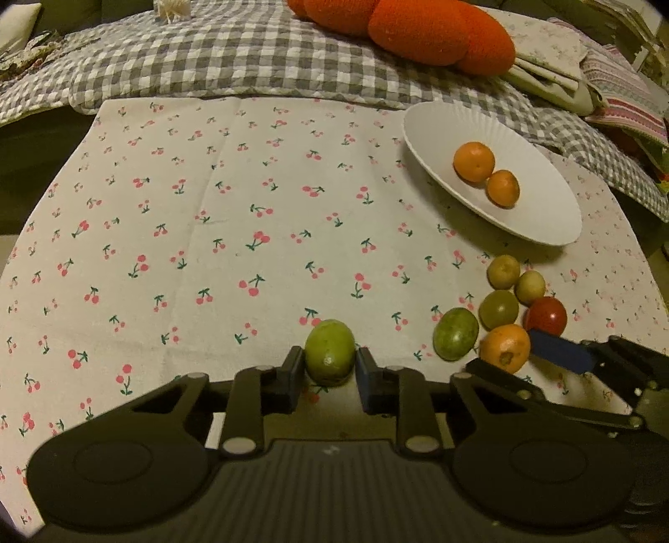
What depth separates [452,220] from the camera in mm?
254

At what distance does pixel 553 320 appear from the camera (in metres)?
0.184

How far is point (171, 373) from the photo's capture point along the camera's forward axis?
15.6cm

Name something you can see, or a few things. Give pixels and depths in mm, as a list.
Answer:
- green oval fruit (330,353): 145 mm
- cherry-print cloth (208,230): 210 mm

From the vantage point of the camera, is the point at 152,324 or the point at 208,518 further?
the point at 152,324

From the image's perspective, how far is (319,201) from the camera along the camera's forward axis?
0.788 feet

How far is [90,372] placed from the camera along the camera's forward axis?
0.143m

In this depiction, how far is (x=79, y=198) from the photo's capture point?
205mm

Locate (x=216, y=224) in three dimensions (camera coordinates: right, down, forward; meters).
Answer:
(-0.083, -0.041, 0.214)

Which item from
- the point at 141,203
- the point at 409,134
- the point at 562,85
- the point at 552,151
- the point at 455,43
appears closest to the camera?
the point at 141,203

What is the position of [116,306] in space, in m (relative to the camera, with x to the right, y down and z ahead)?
(-0.139, 0.017, 0.168)

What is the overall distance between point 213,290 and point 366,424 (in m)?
0.123

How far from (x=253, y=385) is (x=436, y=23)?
410 mm

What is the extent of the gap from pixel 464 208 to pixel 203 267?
22.7 cm

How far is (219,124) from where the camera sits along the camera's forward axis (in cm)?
28.2

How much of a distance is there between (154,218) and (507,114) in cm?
46.4

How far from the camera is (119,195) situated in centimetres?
21.4

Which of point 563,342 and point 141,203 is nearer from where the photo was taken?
point 563,342
